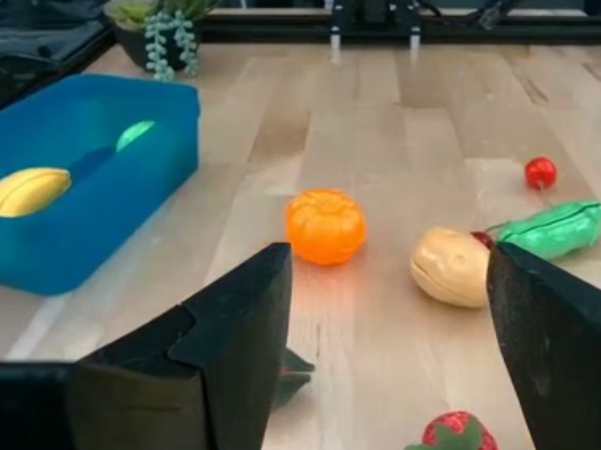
TCP correction for the strawberry near (448, 426) (inches; count right and down as positive): [1, 5]
gripper approach distance the strawberry near (448, 426) (inches): 3
